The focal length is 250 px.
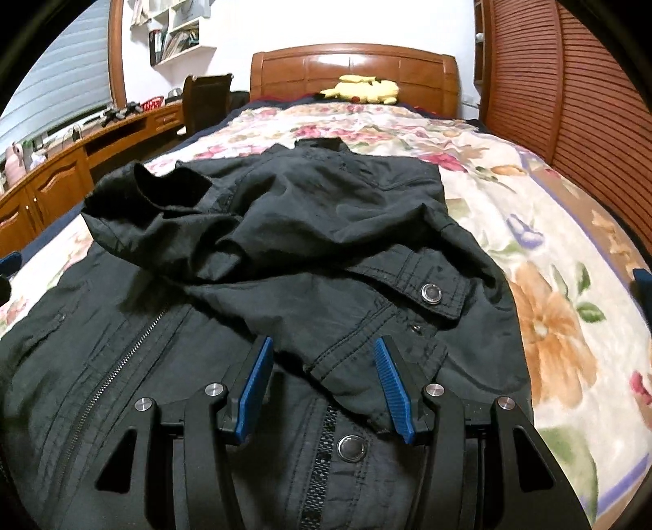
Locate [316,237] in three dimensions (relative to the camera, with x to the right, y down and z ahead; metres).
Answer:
(-0.009, -0.029, 0.178)

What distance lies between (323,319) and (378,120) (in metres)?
1.178

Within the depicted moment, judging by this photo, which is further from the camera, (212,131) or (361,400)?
(212,131)

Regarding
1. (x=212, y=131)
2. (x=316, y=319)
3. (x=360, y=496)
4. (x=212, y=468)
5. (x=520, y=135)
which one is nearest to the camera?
(x=212, y=468)

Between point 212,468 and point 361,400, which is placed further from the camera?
point 361,400

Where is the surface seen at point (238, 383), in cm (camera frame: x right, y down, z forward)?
(-3.1, 3.5, 7.9)

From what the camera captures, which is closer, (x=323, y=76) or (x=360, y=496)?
(x=360, y=496)

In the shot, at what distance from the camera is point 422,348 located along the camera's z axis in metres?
0.144

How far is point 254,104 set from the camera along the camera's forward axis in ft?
4.234

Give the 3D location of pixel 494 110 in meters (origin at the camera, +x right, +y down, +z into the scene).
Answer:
(0.887, -0.903, 0.929)

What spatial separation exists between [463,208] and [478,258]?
0.161m

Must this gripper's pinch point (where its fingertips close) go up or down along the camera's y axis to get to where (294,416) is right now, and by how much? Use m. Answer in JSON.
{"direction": "down", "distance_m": 0.035}

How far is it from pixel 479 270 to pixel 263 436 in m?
0.184

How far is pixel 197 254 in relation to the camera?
17.2cm

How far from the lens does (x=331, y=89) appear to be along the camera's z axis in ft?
4.399

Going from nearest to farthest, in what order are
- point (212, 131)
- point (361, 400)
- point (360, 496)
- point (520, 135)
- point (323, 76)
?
point (360, 496)
point (361, 400)
point (520, 135)
point (212, 131)
point (323, 76)

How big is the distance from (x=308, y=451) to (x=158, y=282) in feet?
0.576

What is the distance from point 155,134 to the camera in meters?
1.126

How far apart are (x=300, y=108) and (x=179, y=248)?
1389mm

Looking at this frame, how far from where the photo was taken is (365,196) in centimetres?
21.8

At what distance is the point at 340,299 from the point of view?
170 millimetres

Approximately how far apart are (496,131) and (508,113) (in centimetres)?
16.8

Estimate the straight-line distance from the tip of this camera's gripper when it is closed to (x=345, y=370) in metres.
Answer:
0.014

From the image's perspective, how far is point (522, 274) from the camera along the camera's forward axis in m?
0.202

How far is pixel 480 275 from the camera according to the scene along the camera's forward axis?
0.573 ft

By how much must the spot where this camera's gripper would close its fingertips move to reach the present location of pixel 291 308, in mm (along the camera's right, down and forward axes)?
(-24, -19, 31)

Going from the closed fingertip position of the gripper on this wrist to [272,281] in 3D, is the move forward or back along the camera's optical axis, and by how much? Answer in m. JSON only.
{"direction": "forward", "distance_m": 0.048}
